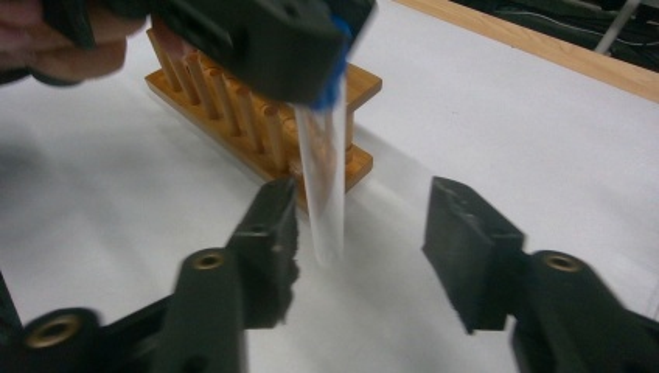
- Using depth, how far is the spot at x=237, y=176 from the spot at x=575, y=106?
Options: 67.8 centimetres | 32.2 centimetres
- 32.2 centimetres
- distance camera the spot at x=501, y=308
Options: 16.8 centimetres | 36.3 centimetres | 7.8 centimetres | 3.6 centimetres
- 7.8 centimetres
- What depth would a depth sensor at the camera report for the spot at x=384, y=218?
Options: 16.9 centimetres | 24.8 centimetres
- 24.8 centimetres
- For this image, is the camera closer to the spot at x=575, y=106 or not, when compared with the spot at x=274, y=168?
Options: No | Yes
- No
- At what distance from the camera does the spot at x=81, y=277 appear?
Options: 10.8 centimetres | 93.8 centimetres | 45.7 centimetres | 22.2 centimetres
- 22.2 centimetres
- Between the spot at x=554, y=92 and the spot at x=501, y=308, how far is it?
Options: 19.4 centimetres | 33.9 centimetres | 59.0 centimetres | 11.1 centimetres
- 33.9 centimetres
- Find the distance between the spot at x=554, y=92 and the camera.
Options: 17.2 centimetres | 64.9 centimetres | 8.9 centimetres | 33.4 centimetres
- 33.4 centimetres
